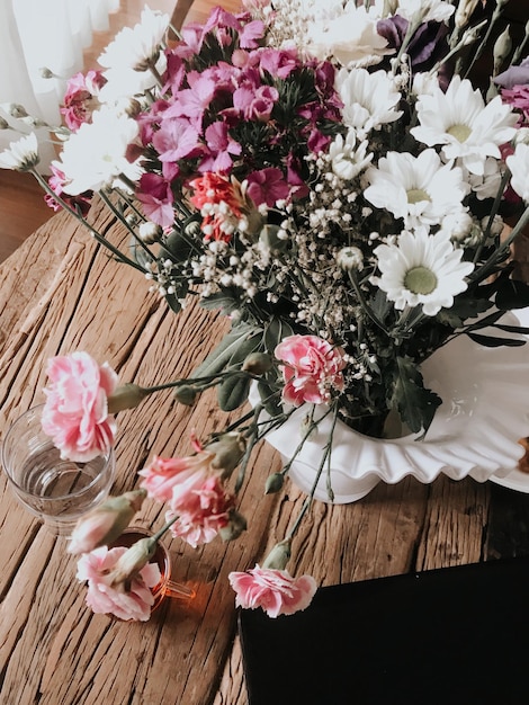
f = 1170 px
Of the purple flower at (x=419, y=43) and the pink carnation at (x=79, y=407), which has the smaller depth?
a: the pink carnation
b: the purple flower
a
what depth is the white daisy at (x=464, y=124) at
a: 387 millimeters
b: 651 millimeters
b
whether the green leaf at (x=413, y=396) is farther from the viewer than pixel (x=472, y=498)
a: No
b: Yes
a
Say the depth of pixel (x=262, y=337).
a: 1637 millimeters
b: 754 millimeters
b
Depth reading at pixel (x=117, y=54)?
a: 674 millimeters
b: 470 millimeters
c: 966 millimeters
d: 327 millimeters
a
Now find how far the white daisy at (x=464, y=124) is from the purple flower at (x=419, y=43).
a: 129 millimeters
b: 87 millimeters
b
